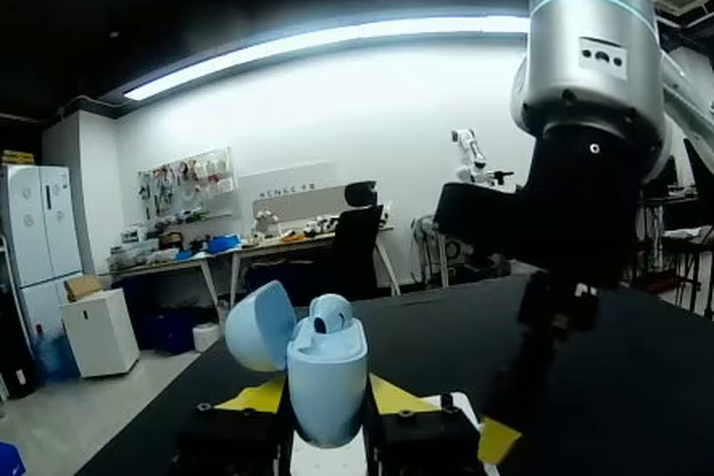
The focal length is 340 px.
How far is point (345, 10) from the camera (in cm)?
239.5
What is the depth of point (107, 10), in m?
2.079
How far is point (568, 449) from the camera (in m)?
0.165
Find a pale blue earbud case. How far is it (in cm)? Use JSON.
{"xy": [326, 384], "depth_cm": 8.8}
